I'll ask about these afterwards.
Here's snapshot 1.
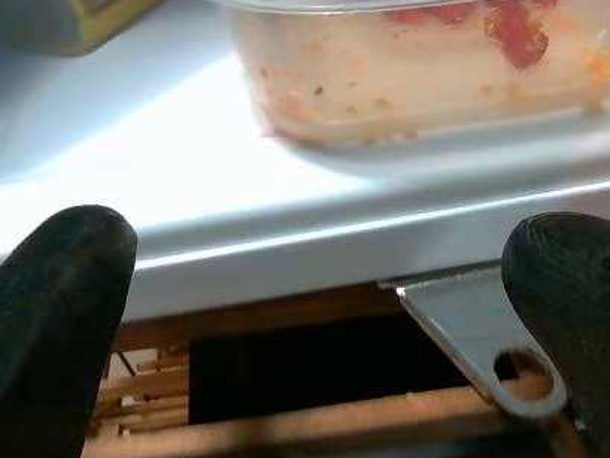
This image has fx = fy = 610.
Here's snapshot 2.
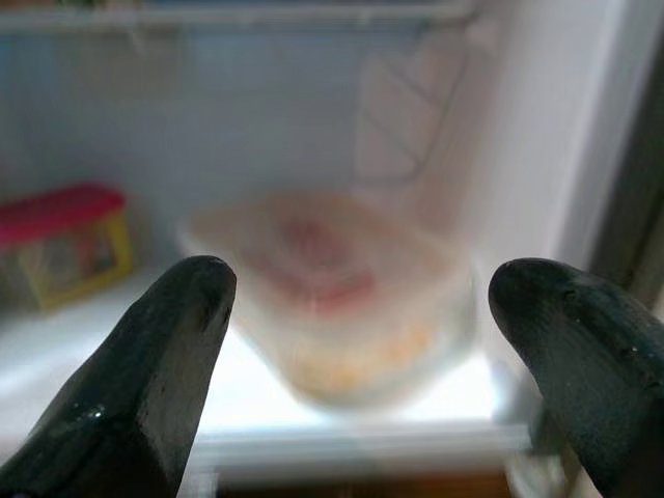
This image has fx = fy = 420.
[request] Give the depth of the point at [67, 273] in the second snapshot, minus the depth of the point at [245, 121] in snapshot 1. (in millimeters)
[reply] 116
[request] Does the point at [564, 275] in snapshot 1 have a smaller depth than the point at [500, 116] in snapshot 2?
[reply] yes
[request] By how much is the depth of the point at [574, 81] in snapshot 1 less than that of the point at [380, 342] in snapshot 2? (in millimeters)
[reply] 86
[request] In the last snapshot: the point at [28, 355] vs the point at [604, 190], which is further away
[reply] point at [28, 355]
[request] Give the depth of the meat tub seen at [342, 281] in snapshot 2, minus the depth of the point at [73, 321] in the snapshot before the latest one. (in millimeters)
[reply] 188
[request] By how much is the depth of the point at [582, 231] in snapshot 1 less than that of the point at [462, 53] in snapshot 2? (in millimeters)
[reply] 179
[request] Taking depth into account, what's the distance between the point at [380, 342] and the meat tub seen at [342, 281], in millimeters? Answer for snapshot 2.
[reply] 43
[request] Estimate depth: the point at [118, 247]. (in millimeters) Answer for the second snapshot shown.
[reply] 328
